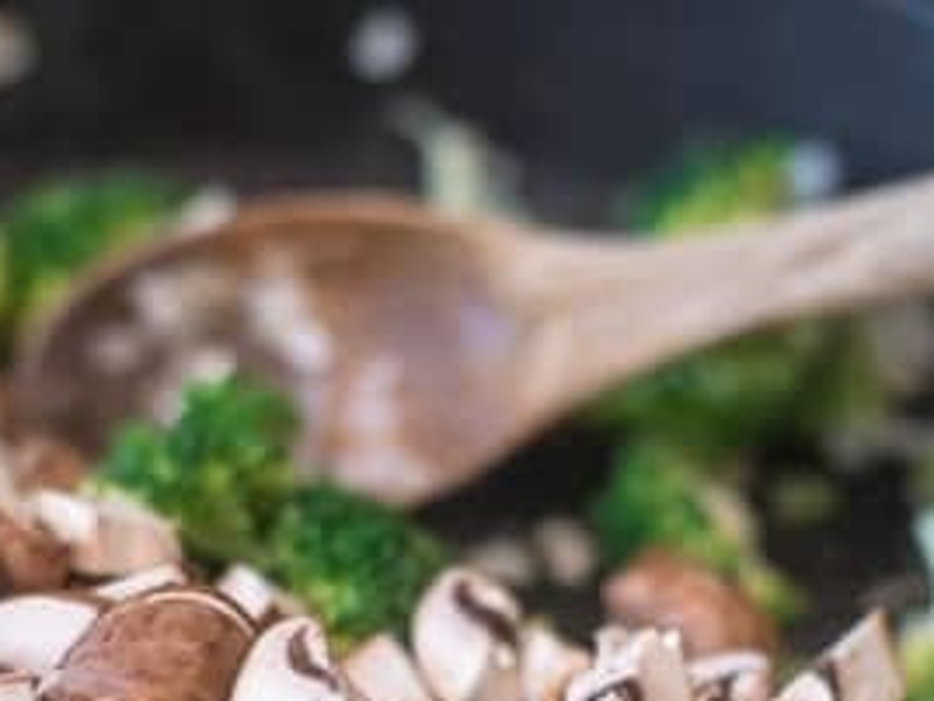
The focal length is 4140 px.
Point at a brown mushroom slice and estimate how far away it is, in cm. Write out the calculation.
Pixel: (158, 678)
Edges: (54, 671), (235, 681)
Span in the image = √((235 - 54)² + (681 - 671)²) = 181 px
Real span ≈ 2.2 cm
Distance from the camera = focal length × real span / span in the image = 4140 × 2.2 / 181 = 50.3 cm
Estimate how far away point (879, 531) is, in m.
0.634
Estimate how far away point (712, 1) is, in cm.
65.3
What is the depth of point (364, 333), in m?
0.635
